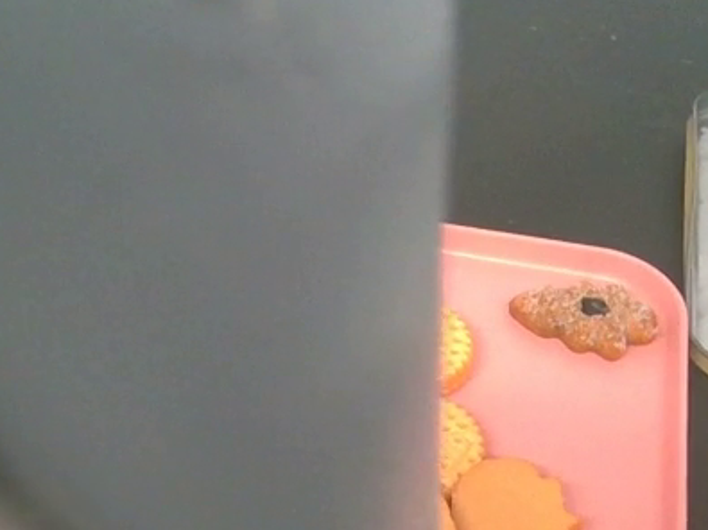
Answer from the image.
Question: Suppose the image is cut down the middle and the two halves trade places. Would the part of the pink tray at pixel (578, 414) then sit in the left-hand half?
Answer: Yes.

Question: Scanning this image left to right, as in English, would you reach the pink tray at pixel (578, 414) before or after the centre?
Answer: After.

